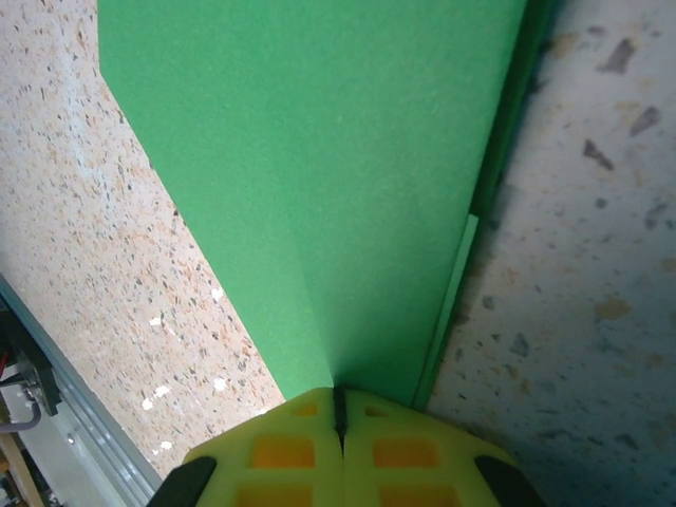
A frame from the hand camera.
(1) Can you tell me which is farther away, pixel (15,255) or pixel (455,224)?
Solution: pixel (15,255)
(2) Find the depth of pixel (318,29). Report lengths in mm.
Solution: about 63 mm
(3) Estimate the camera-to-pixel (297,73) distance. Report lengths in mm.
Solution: about 69 mm
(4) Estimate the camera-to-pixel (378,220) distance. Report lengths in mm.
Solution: about 69 mm
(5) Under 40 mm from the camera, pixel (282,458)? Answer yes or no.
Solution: no
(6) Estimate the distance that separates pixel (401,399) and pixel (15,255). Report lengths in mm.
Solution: about 305 mm
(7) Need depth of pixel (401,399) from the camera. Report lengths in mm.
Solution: about 81 mm
